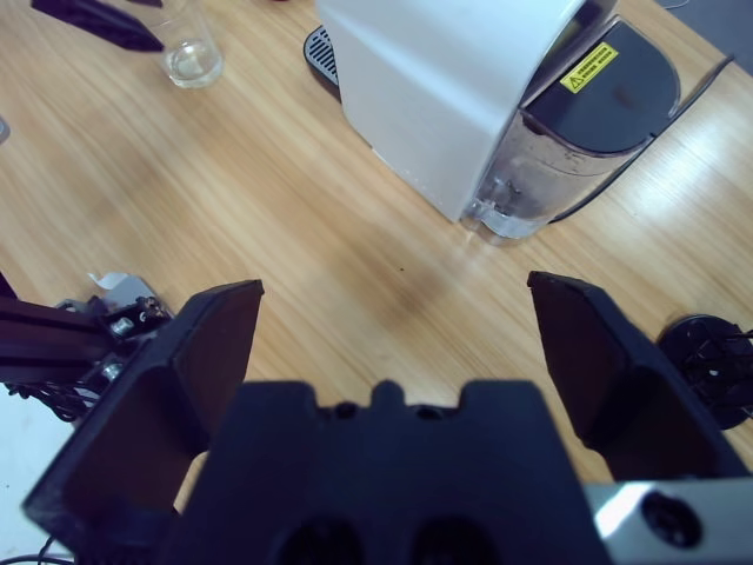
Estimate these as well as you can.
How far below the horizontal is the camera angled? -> Roughly 75°.
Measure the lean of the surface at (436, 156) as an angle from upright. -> Roughly 0°.
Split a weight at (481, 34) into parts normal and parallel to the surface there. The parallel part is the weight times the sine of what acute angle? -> Roughly 68°.
